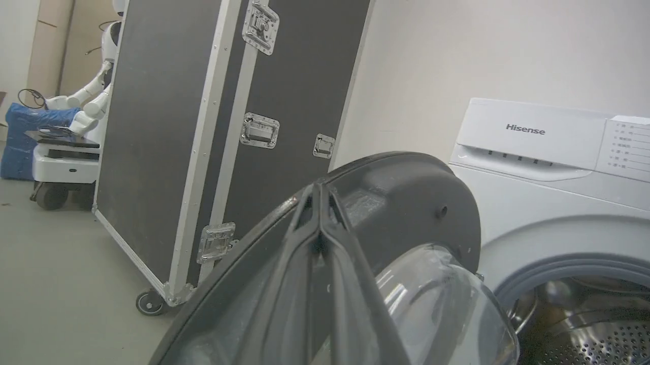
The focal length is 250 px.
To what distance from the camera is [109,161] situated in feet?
3.382

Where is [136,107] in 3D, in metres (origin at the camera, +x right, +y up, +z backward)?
(-0.704, 0.265, -0.923)

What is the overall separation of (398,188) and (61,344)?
1.097 metres

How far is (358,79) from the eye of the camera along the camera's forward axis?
116.8 centimetres

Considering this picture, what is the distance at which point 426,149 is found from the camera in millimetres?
964

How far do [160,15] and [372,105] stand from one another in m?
0.877

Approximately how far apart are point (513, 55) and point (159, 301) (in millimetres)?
1492

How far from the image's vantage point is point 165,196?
760mm

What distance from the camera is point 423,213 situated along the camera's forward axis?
0.213 m

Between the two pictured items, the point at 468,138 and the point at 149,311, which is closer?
the point at 468,138

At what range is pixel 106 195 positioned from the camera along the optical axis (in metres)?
1.076

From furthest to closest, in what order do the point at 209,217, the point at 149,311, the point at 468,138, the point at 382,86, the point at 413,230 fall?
the point at 382,86
the point at 149,311
the point at 209,217
the point at 468,138
the point at 413,230

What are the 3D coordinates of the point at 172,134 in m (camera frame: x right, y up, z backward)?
(-0.455, 0.130, -0.752)

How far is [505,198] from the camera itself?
0.414 m

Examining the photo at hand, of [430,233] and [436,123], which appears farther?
[436,123]

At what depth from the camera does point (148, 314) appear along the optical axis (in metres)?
0.851

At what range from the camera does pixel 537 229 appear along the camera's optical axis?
388 mm

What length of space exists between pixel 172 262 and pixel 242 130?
44.6cm

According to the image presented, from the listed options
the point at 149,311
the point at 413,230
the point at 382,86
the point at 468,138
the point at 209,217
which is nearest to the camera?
the point at 413,230

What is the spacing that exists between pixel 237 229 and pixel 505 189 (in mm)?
768

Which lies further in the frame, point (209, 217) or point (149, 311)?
point (149, 311)

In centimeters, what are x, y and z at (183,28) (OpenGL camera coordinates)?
(-42.5, 45.8, -74.5)

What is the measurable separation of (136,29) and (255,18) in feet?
1.875
